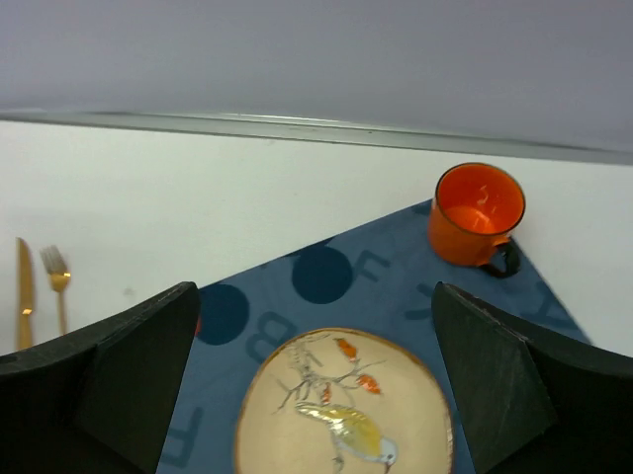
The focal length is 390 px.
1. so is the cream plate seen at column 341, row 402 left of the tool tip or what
No
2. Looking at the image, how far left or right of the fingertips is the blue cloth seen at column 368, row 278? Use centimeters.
Right by 6.2 cm
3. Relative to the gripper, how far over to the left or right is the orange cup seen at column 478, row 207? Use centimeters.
Right by 18.7 cm
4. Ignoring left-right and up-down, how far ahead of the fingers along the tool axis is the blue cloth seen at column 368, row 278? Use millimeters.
About 175 mm
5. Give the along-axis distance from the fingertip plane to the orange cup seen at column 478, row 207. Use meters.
About 0.234 m
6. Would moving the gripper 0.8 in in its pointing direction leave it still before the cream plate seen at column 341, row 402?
Yes
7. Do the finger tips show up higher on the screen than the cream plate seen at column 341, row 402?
Yes
